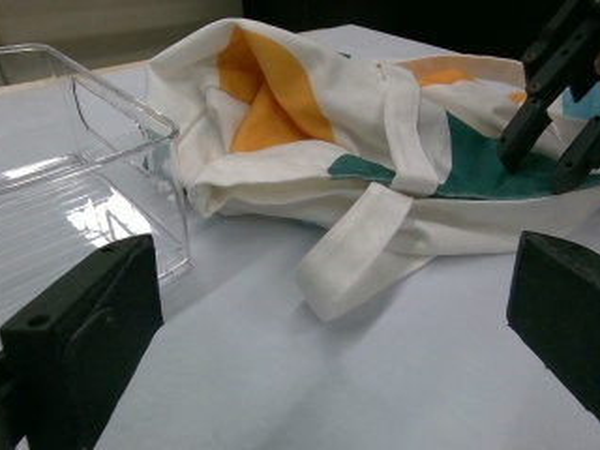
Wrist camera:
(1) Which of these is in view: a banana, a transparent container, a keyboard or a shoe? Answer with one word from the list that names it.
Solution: Container
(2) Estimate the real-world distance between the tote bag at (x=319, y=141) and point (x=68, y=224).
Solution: approx. 16 centimeters
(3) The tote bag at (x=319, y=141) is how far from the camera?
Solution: approx. 25 centimeters
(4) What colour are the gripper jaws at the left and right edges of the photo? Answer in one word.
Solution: Black
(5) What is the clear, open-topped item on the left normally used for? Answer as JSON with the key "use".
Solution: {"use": "holding or storing things"}
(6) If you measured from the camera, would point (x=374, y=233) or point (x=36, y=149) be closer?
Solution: point (x=374, y=233)
